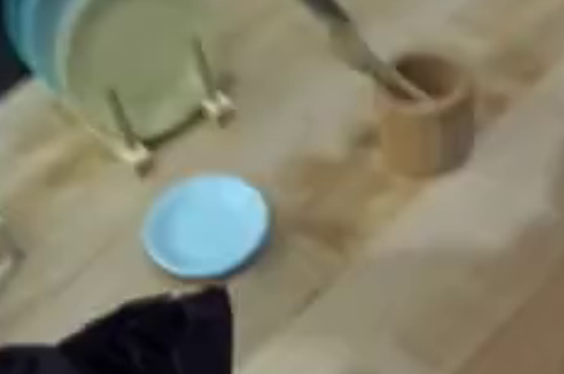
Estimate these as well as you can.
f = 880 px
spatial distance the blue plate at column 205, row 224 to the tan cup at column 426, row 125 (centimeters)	14.9
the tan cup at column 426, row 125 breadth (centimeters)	5.7
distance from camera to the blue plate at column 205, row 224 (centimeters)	56.2
